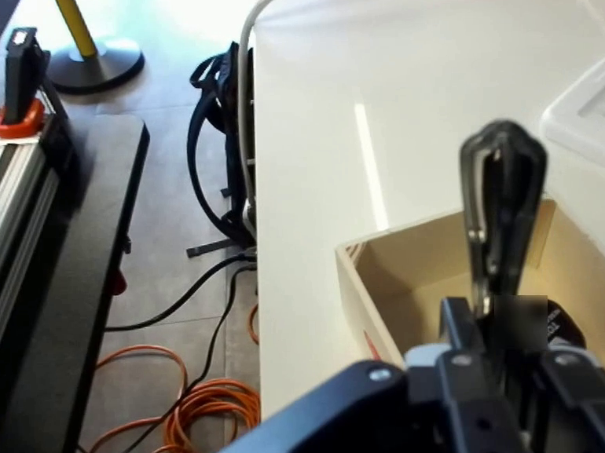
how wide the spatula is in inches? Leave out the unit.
0.7
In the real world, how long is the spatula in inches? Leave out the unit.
1.8
